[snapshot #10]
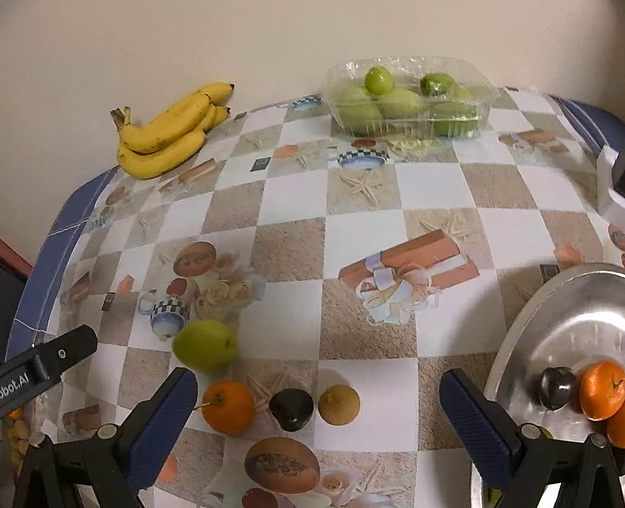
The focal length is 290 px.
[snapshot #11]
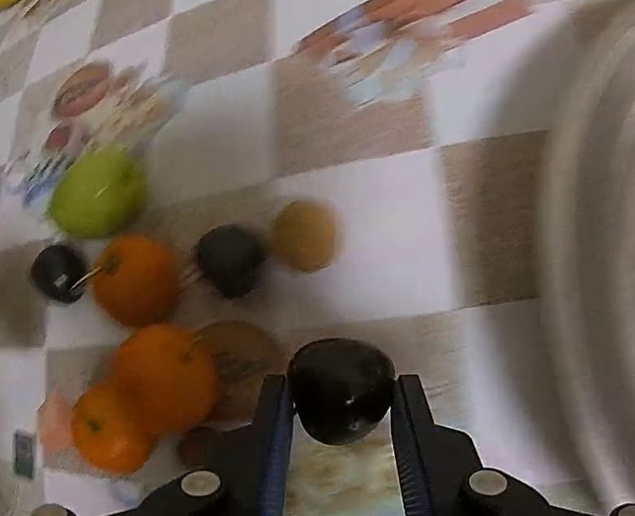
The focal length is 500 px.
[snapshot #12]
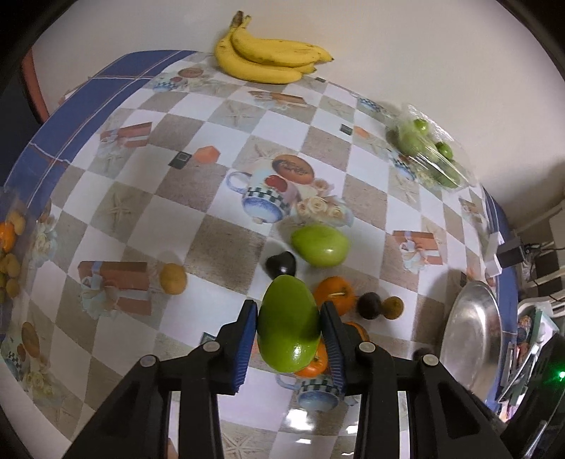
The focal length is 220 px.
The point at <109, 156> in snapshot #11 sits 19.9 cm from the camera.
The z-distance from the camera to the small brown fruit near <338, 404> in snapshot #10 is 14.4 cm.
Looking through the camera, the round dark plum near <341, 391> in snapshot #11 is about 11.5 cm away.
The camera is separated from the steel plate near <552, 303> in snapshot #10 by 13.4 cm.
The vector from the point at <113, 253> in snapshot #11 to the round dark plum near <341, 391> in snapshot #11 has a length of 11.0 cm.
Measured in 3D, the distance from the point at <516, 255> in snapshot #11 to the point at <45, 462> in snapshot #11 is 22.9 cm.
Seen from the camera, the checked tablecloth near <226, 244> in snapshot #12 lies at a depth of 19.7 cm.
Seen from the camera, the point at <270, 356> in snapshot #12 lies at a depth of 10.5 cm.
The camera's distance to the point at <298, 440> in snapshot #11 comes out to 16.4 cm.
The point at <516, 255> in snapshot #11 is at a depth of 15.6 cm.
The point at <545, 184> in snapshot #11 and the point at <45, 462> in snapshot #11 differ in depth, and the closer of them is the point at <545, 184> in snapshot #11.
